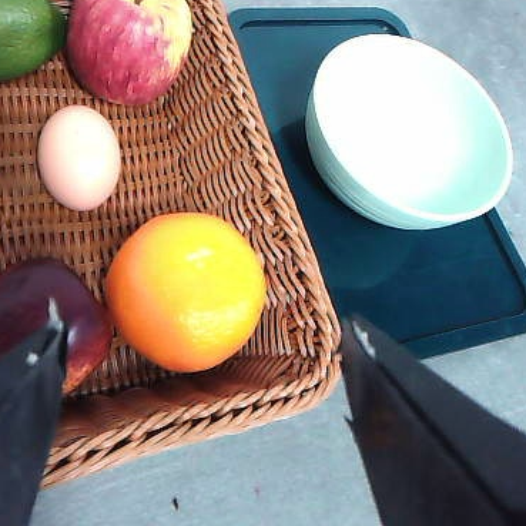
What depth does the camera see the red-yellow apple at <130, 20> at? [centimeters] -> Roughly 35 centimeters from the viewpoint.
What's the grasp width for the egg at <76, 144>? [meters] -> It's about 0.04 meters across.
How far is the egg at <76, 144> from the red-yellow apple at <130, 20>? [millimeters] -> Best guess: 73 millimeters.
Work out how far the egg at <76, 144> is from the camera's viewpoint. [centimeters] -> 34 centimeters from the camera.
